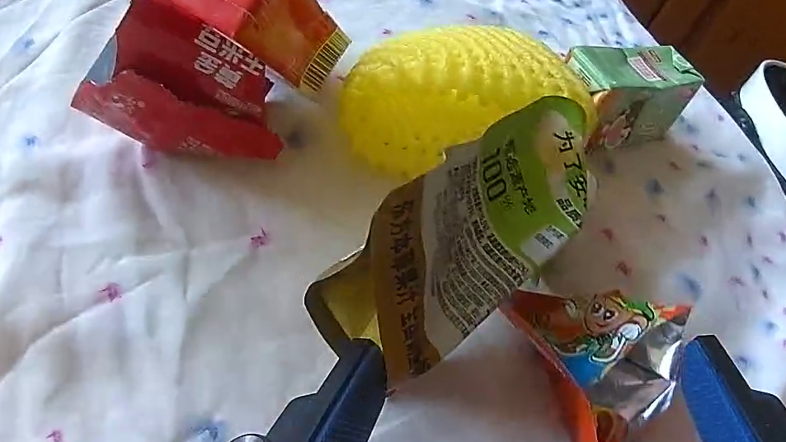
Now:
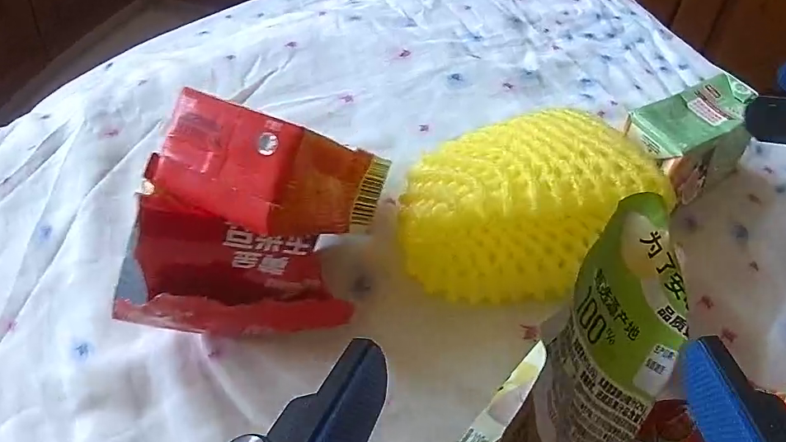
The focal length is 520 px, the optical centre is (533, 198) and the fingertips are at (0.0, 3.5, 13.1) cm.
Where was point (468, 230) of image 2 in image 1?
[403, 96]
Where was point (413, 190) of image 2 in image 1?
[365, 59]
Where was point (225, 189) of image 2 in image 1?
out of view
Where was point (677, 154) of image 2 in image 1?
[606, 88]
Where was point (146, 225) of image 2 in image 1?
[134, 13]
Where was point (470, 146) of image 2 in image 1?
[424, 34]
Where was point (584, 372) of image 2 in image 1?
[476, 221]
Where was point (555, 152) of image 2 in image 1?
[496, 49]
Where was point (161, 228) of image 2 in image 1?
[145, 17]
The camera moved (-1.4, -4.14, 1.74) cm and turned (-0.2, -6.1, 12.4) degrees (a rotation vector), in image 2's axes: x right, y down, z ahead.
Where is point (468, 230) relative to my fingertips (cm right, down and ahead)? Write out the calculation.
Same point in image 1: (403, 96)
Lens distortion: small
Corrected for the turn = (403, 96) rotated by (0.2, 6.1, -12.4) degrees = (442, 120)
Shift in y = 120 − 230 = -110 px
Pixels from centre = 120 − 198 = -78 px
Depth = (focal length × move down − pixels from centre × move ahead) / shift = (520 × (-4.14) − (-78) × 1.74) / (-110) = (-2152.8 − (-135.72)) / (-110) = -2017.08 / (-110) = 18.3 cm
Right of the camera = (x − centre x) × depth / focal length = (468 − 533) × 18.3 / 520 = -2.3 cm
Down from the camera = (y − centre y) × depth / focal length = (230 − 198) × 18.3 / 520 = 1.1 cm
From the fingertips = (right, down, depth) − fingertips = (-2.3, 1.1, 18.3) − (0.0, 3.5, 13.1) = (-2.3, -2.4, 5.2) cm
If I closed now, would that point be between the fingertips? no
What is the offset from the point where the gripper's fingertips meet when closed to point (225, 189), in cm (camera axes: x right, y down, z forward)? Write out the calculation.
Same point in image 1: out of view, so can't triangulate
Depth ≈ 12.8 cm
Right of the camera ≈ -8.7 cm
Down from the camera ≈ -0.3 cm
From the fingertips = (right, down, depth) − fingertips = (-8.7, -0.3, 12.8) − (0.0, 3.5, 13.1) = (-8.7, -3.8, -0.3) cm
If I closed now, would that point be between the fingertips? no
